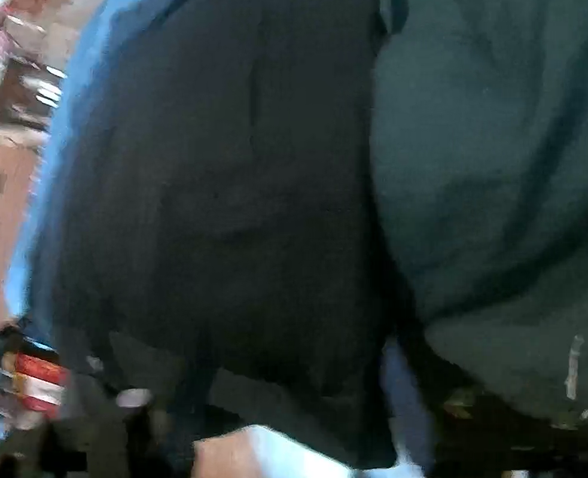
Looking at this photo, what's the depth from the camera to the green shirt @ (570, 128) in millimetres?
65
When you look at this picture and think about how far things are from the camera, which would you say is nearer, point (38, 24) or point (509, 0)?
point (509, 0)
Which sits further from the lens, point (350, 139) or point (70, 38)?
point (70, 38)
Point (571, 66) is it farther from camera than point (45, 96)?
no
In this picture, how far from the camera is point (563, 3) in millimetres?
66
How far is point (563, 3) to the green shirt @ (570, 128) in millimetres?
42
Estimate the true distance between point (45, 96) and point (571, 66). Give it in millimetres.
2218
